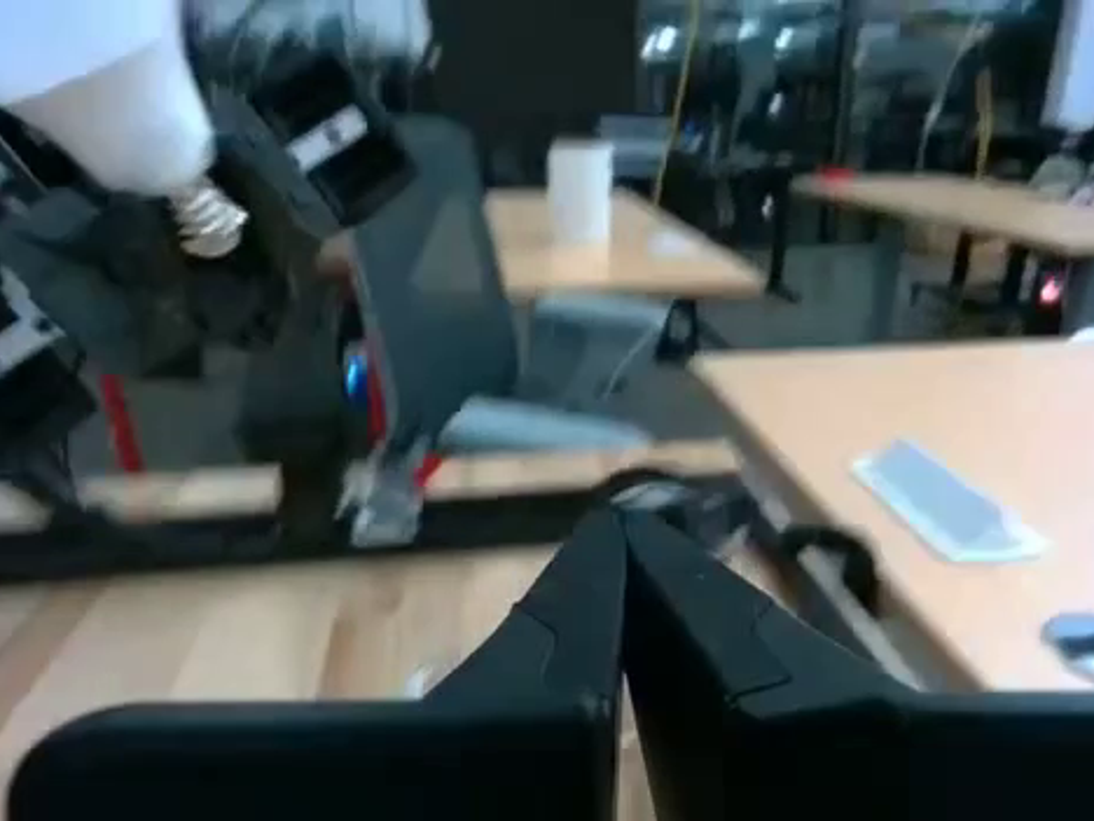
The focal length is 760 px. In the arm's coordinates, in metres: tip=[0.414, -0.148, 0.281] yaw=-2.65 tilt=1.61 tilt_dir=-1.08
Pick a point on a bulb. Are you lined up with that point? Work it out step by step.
Bulb: at (59, 69)
Spot straight below the gripper: below the image
Offset right in the image ≈ -0.118 m
Offset up in the image ≈ 0.076 m
Image right, in the arm's axes = (cos(yaw), sin(yaw)) = (cos(-2.65), sin(-2.65)) = (-0.882, -0.472)
Image up, in the arm's axes = (-sin(yaw), cos(yaw)) = (0.472, -0.882)
Move = offset right × image right + offset up × image up = -0.118 × (-0.882, -0.472) + 0.076 × (0.472, -0.882) = (0.140, -0.011) m
New position = tip + move = (0.414, -0.148) + (0.140, -0.011) = (0.554, -0.159) m
Length of the move = √(0.140² + (-0.011)²) = 0.140 m
Lined up (within 0.02 m)? 0.140 ≥ 0.02, so no
